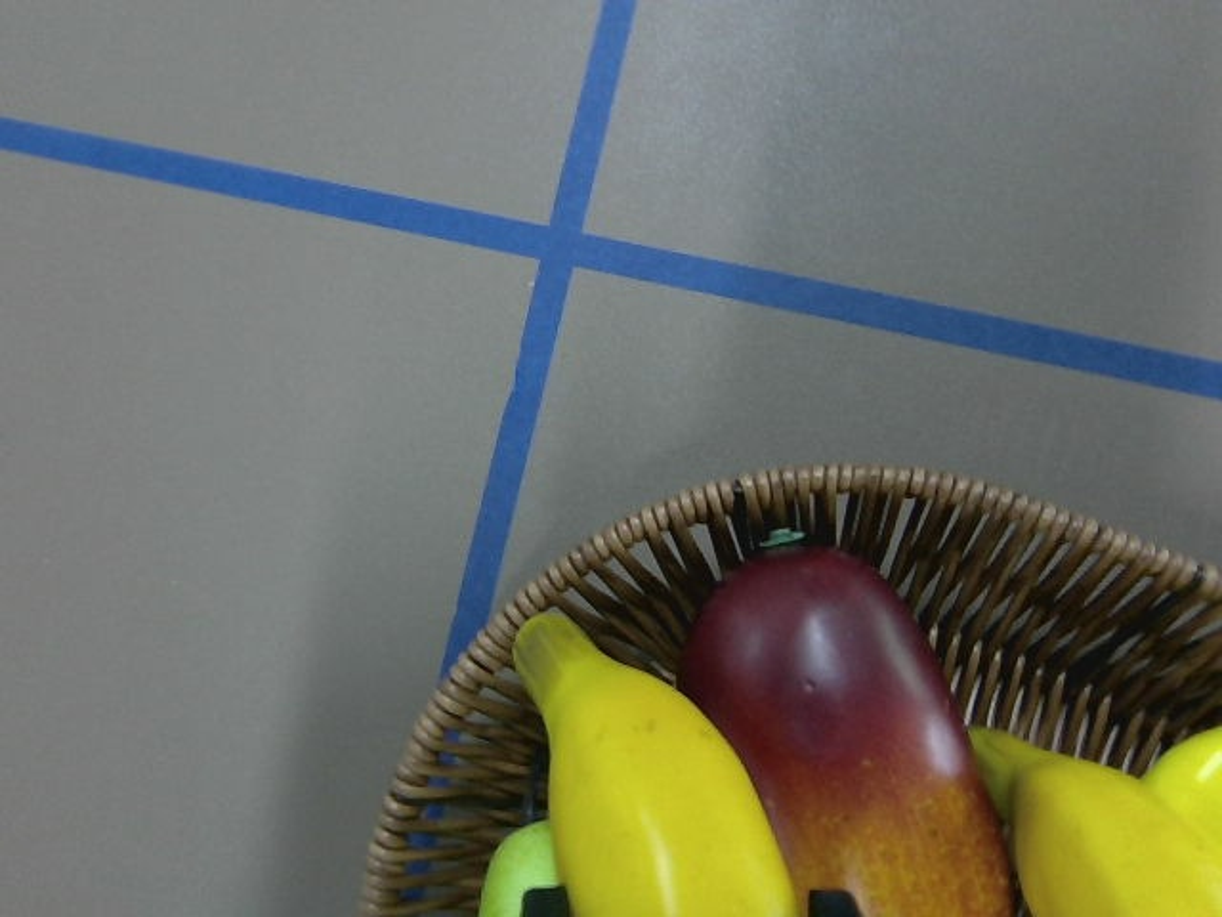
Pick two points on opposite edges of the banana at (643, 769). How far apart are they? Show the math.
True size ≈ 3.4 cm
Edge pixels: (549, 789), (732, 751)
Apparent size = √((732 − 549)² + (789 − 751)²) = 187 px
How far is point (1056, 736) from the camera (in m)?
0.23
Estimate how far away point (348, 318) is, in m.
0.26
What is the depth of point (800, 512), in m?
0.21
